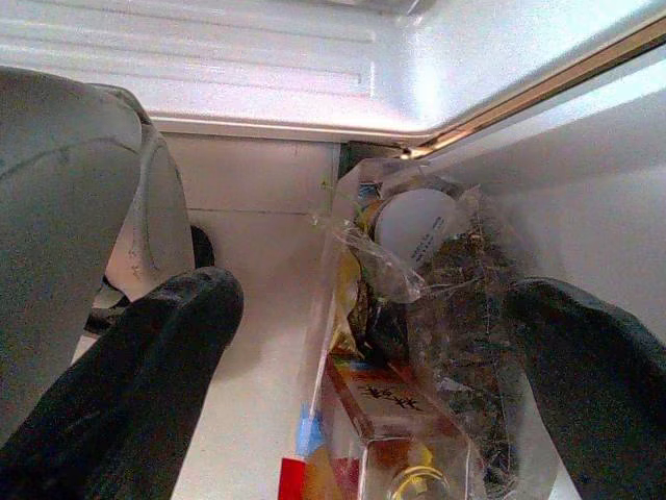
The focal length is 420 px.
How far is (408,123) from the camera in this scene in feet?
1.438

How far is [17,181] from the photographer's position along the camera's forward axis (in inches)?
4.33

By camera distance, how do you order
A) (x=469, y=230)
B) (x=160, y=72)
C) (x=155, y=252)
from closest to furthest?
(x=155, y=252) < (x=469, y=230) < (x=160, y=72)

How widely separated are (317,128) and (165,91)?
5.82 inches

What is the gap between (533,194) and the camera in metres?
0.281

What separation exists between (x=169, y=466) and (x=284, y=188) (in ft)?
1.639

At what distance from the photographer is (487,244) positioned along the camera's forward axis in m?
0.283

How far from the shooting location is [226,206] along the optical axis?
1.825 feet

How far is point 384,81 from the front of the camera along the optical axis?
0.424 m

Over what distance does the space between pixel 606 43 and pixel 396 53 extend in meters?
0.237

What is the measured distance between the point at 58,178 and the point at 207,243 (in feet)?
1.457

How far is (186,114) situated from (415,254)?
25.4 cm

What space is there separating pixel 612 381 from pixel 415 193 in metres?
0.234

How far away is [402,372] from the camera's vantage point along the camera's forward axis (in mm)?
291

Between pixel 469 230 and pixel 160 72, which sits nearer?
pixel 469 230

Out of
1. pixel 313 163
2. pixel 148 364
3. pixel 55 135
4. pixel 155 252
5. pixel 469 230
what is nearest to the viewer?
pixel 148 364

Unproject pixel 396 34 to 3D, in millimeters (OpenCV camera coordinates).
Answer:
(69, -213, 425)

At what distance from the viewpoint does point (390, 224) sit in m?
0.290

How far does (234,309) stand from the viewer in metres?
0.102

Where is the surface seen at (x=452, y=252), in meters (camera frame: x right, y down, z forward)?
(0.083, 0.006, 0.283)

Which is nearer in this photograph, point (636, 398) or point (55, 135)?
point (636, 398)

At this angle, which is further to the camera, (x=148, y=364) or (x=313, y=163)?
(x=313, y=163)

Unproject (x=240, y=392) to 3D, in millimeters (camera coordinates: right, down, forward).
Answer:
(-119, 198, 560)
